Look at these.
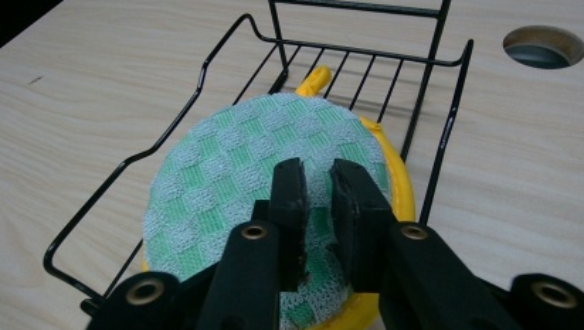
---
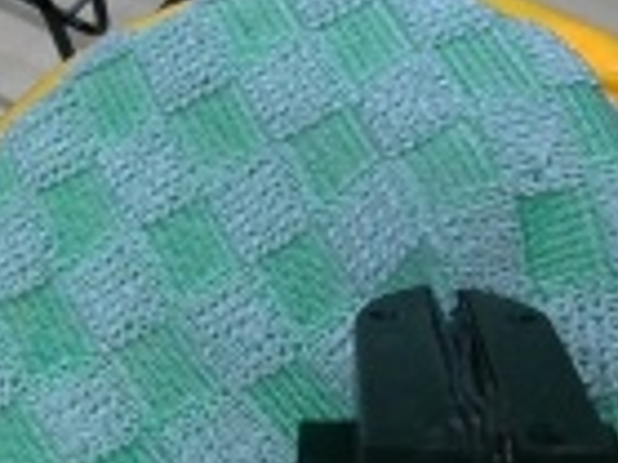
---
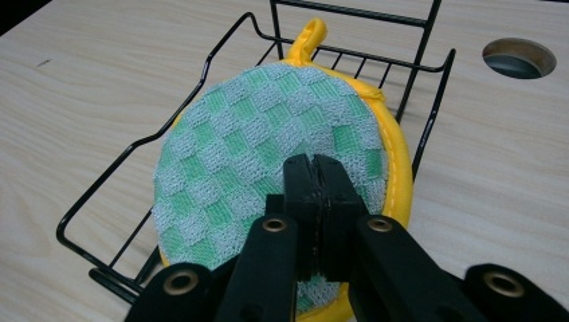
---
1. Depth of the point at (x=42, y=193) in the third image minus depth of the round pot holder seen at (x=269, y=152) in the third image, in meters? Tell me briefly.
The point at (x=42, y=193) in the third image sits 0.101 meters further back.
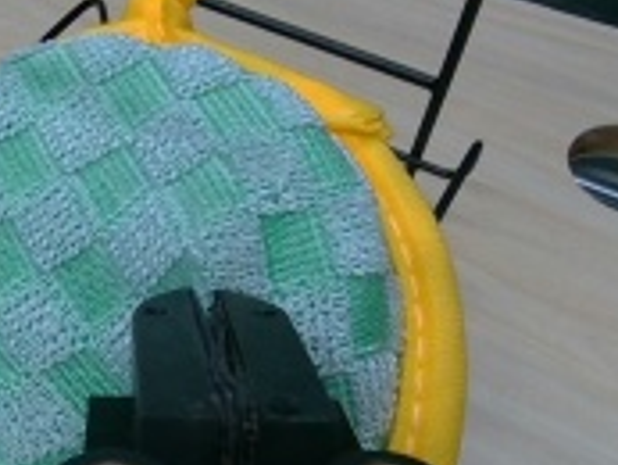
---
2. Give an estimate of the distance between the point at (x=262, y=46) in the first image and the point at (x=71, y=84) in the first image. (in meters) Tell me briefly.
It's about 0.197 meters.
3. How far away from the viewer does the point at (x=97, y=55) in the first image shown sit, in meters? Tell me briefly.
Its depth is about 0.326 meters.
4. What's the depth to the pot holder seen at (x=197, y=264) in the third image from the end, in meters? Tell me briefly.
It's 0.127 meters away.
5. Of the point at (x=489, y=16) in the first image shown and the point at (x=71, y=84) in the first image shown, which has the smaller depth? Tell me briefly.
Going with the point at (x=489, y=16) in the first image shown.
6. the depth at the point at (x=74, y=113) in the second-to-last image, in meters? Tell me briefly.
It's roughly 0.268 meters from the lens.
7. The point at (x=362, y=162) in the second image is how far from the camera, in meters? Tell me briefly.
The depth is 0.125 meters.
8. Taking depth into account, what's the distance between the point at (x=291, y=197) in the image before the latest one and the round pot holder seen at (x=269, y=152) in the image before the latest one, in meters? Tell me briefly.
0.045 meters or so.
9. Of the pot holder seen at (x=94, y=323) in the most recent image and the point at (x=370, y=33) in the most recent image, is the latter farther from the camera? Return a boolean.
True
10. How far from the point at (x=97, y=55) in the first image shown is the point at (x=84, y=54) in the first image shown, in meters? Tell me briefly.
It's about 0.019 meters.
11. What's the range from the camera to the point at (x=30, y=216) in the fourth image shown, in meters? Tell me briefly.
It's about 0.125 meters away.
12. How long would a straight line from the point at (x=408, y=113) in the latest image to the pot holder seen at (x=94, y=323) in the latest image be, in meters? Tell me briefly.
Somewhere around 0.243 meters.
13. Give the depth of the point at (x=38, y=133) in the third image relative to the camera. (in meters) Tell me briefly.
The point at (x=38, y=133) in the third image sits about 0.260 meters away.
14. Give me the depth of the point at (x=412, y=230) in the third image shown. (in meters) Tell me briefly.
Approximately 0.170 meters.
